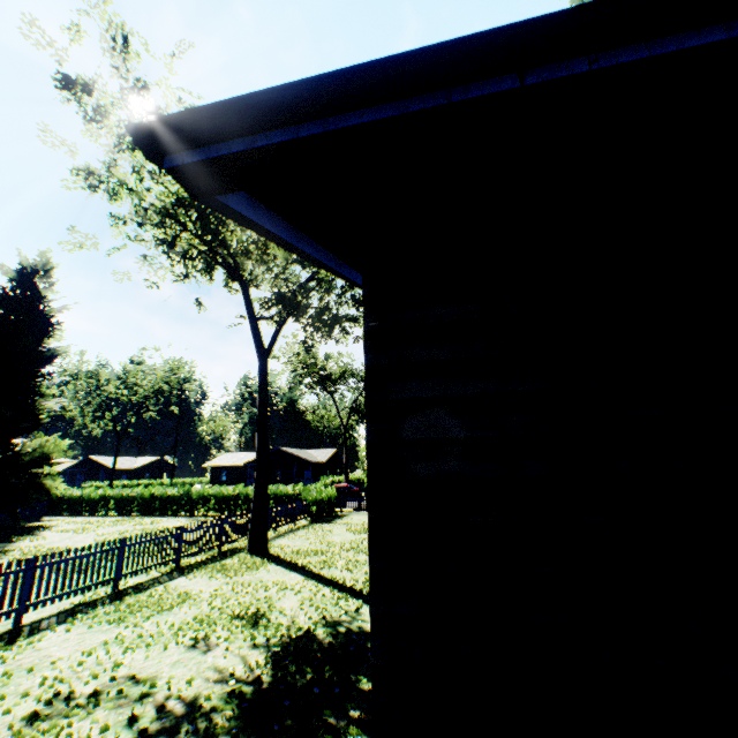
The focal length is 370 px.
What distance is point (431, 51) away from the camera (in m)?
1.19

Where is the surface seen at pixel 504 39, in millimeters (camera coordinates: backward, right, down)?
(-1156, 425, -1032)

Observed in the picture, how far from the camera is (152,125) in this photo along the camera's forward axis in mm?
1416

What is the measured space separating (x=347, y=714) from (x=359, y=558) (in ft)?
29.5

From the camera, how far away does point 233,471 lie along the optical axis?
2430 inches

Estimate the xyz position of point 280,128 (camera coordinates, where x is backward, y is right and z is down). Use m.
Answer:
(-1.40, -0.33, -0.91)

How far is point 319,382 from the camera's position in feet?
157

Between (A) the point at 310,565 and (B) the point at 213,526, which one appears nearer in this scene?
(A) the point at 310,565

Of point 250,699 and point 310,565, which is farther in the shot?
point 310,565

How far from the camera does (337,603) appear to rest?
8.97 m

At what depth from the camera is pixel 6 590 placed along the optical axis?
814 cm

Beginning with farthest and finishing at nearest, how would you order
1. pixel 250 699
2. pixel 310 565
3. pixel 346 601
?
pixel 310 565
pixel 346 601
pixel 250 699

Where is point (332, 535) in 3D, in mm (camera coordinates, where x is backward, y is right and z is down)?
(-18500, -1821, 8354)

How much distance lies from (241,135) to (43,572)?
1197cm

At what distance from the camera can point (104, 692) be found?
5.59 m

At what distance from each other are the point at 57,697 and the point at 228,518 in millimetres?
10858

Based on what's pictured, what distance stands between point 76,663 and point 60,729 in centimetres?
218

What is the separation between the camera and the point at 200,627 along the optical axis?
7723 millimetres

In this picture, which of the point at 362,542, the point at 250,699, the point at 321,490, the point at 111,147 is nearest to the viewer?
the point at 250,699

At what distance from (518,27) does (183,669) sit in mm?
8692

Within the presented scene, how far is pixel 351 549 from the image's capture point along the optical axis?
15.2m

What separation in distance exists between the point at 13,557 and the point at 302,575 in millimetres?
13291

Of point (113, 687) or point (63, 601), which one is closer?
point (113, 687)
